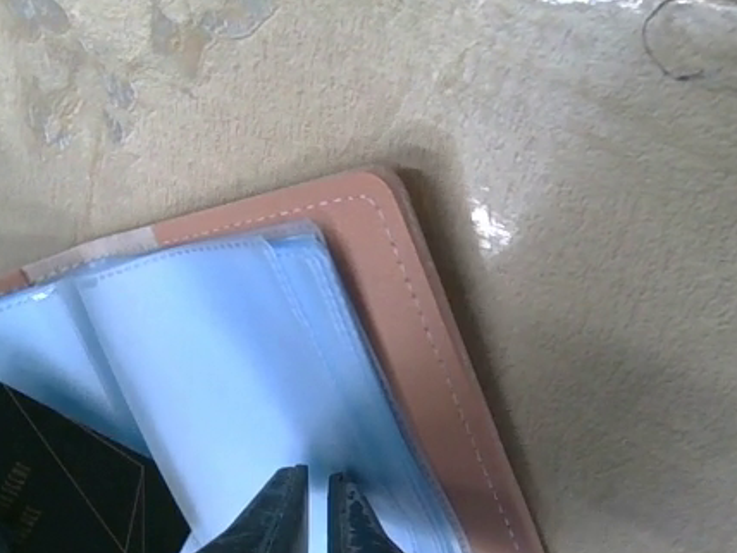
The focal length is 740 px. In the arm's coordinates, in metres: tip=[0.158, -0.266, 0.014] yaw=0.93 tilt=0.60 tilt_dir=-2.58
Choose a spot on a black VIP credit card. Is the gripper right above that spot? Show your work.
Black VIP credit card: at (30, 472)
Going straight down, the gripper lands at: (345, 461)
Gap right in the picture ≈ -0.057 m
Gap up in the picture ≈ -0.004 m
Picture right, in the arm's axes = (cos(yaw), sin(yaw)) = (cos(0.93), sin(0.93)) = (0.598, 0.802)
Picture up, in the arm's axes = (-sin(yaw), cos(yaw)) = (-0.802, 0.598)
Move = gap right × picture right + gap up × picture up = -0.057 × (0.598, 0.802) + (-0.004) × (-0.802, 0.598) = (-0.031, -0.048) m
New position = tip + move = (0.158, -0.266) + (-0.031, -0.048) = (0.127, -0.314) m
Distance to move = √((-0.031)² + (-0.048)²) = 0.057 m
Lined up (within 0.02 m)? 0.057 ≥ 0.02, so no
